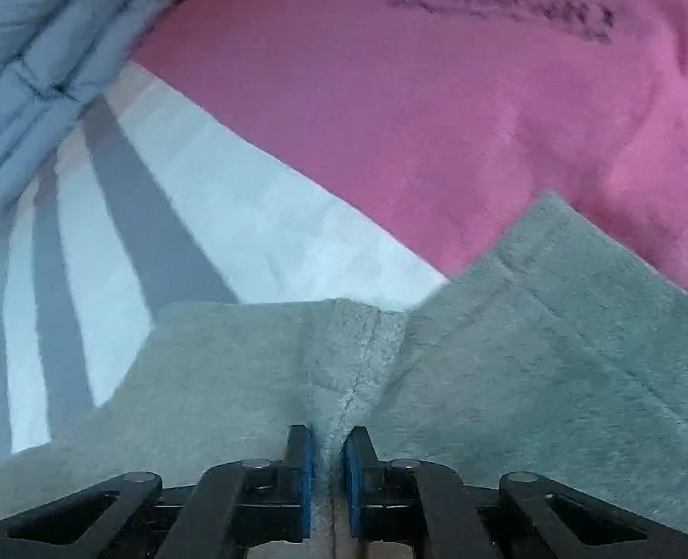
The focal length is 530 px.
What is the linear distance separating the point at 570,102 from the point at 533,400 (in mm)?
135

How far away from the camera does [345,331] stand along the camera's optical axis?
0.161 metres

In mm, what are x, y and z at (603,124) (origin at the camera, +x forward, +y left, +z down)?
(186, -102, -62)

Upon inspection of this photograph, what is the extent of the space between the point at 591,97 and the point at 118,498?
0.215m

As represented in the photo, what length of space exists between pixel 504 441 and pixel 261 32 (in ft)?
1.327

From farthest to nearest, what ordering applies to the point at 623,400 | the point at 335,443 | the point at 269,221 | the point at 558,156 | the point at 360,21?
1. the point at 360,21
2. the point at 269,221
3. the point at 558,156
4. the point at 335,443
5. the point at 623,400

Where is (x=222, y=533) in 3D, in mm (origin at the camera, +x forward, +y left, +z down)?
(69, 17, 36)

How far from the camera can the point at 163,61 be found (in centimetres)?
54.9

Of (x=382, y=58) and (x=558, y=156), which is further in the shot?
(x=382, y=58)

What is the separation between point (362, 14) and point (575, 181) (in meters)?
0.230

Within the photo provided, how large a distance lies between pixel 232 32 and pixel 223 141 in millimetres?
191

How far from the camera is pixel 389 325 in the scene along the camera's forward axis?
159mm

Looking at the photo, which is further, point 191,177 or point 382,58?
point 191,177

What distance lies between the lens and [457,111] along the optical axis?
0.771ft

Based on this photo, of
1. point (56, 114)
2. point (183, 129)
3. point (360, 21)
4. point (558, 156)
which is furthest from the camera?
point (56, 114)

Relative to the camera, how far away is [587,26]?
0.220 meters

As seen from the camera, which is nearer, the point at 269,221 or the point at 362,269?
the point at 362,269

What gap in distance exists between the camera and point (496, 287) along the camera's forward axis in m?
0.156

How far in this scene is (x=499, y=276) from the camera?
15.7 centimetres

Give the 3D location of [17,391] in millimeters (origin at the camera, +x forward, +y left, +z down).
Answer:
(352, 252, 83)

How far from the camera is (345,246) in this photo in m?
0.227

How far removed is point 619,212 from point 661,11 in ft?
0.412

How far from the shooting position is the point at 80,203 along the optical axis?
0.461 metres
